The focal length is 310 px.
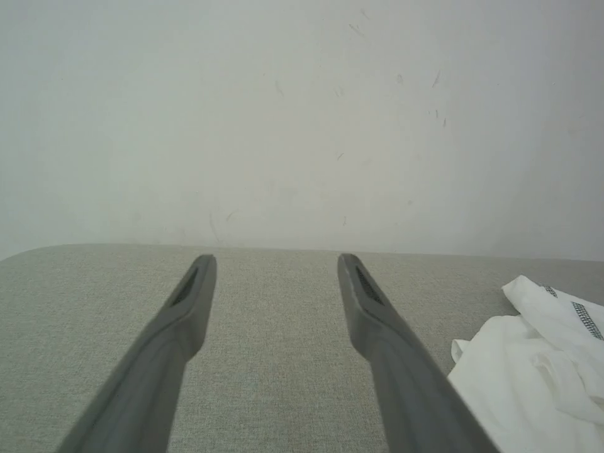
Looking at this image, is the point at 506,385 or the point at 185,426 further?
the point at 506,385

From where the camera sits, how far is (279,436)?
203mm

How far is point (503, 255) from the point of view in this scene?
68.7cm

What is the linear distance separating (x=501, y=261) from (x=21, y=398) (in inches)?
24.32

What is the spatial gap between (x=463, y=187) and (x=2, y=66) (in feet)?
2.682

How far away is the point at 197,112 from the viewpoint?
20.03 inches

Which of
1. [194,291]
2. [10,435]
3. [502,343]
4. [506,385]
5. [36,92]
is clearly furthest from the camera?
[36,92]

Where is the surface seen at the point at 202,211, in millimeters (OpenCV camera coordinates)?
(-189, -28, 581)

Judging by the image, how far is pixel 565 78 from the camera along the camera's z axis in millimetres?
544

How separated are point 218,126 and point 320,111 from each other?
0.572ft

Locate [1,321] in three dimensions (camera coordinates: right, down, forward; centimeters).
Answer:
(-29.6, 9.3, 27.7)

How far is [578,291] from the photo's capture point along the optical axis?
42.5 cm

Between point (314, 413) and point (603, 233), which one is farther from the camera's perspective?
point (603, 233)

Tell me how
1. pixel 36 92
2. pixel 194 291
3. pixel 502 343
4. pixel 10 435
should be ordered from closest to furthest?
pixel 194 291 < pixel 10 435 < pixel 502 343 < pixel 36 92

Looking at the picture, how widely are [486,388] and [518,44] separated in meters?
0.548

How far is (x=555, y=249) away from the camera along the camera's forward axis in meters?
0.695

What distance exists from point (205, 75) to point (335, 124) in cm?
22.5

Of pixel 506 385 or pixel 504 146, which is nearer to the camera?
pixel 506 385

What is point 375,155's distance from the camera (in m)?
0.570

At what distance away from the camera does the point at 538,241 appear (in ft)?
2.241

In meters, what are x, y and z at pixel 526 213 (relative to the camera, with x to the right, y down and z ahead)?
(0.468, -0.027, 0.651)

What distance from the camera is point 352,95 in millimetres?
523

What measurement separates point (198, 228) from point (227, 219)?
0.061 m
